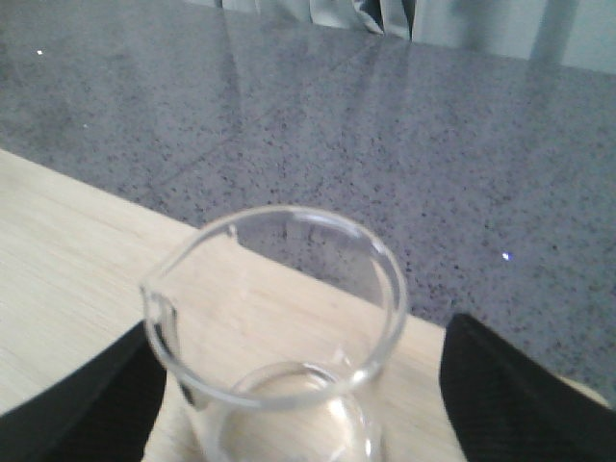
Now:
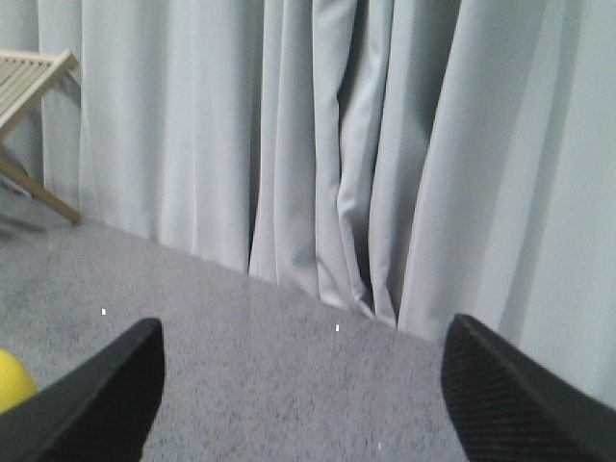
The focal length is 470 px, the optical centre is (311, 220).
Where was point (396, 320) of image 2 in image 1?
[409, 28]
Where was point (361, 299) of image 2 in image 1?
[363, 8]
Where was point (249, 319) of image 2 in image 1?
[223, 45]
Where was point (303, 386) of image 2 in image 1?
[292, 98]
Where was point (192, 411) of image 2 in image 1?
[150, 129]
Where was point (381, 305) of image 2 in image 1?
[391, 12]
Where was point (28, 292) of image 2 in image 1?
out of view
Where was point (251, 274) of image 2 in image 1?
[225, 6]
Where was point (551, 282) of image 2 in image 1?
out of view
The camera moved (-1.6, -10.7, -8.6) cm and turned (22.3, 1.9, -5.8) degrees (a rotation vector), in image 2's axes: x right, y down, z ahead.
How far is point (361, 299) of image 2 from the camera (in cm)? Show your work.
In image 1: (363, 8)
Lens distortion: small
Without the rotation = (363, 8) rotated by (-22.3, -1.9, 5.8) degrees = (354, 209)
Parallax in y = 209 − 299 = -90 px
Pixels from centre = 209 − 220 = -11 px
Depth = (focal length × move down − pixels from centre × move ahead) / parallax = (470 × (-10.7) − (-11) × (-8.6)) / (-90) = (-5029 − 94.6) / (-90) = -5123.6 / (-90) = 56.9 cm
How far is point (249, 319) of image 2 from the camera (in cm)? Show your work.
In image 1: (223, 45)
Lens distortion: small
Without the rotation = (223, 45) rotated by (-22.3, -1.9, 5.8) degrees = (221, 227)
Parallax in y = 227 − 319 = -92 px
Pixels from centre = 227 − 220 = 7 px
Depth = (focal length × move down − pixels from centre × move ahead) / parallax = (470 × (-10.7) − 7 × (-8.6)) / (-92) = (-5029 − (-60.2)) / (-92) = -4968.8 / (-92) = 54.0 cm
